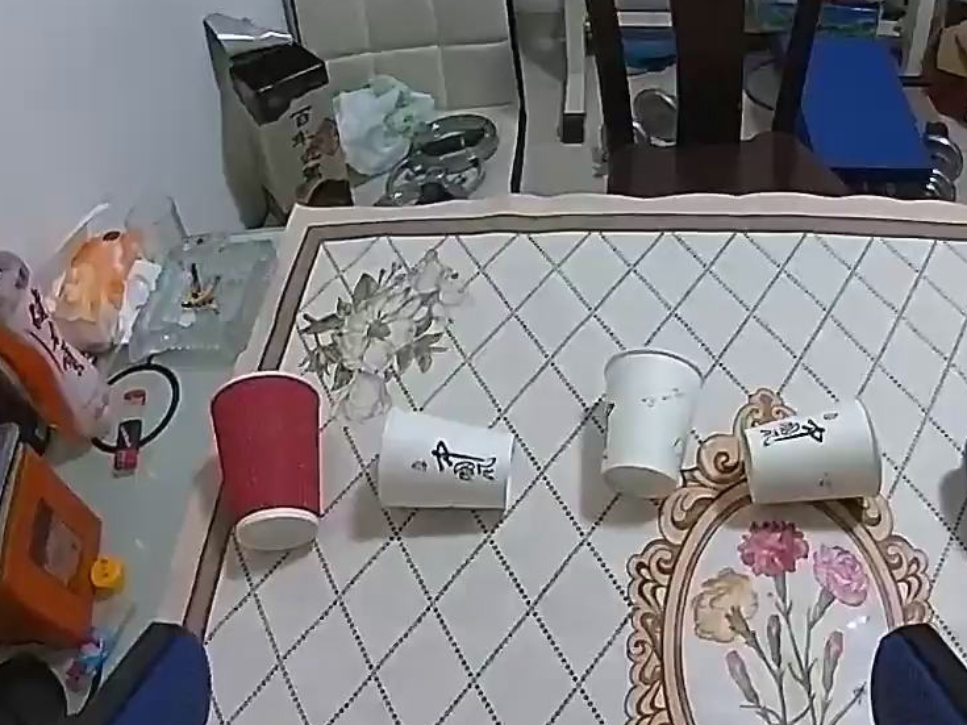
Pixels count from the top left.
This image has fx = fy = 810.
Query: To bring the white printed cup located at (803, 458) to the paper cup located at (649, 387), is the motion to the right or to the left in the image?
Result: Left.
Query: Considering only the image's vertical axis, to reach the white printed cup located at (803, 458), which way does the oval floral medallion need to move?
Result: Up.
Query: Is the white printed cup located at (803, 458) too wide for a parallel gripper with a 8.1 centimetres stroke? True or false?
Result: False.
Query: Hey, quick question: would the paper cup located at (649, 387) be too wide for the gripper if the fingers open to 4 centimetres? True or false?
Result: True.
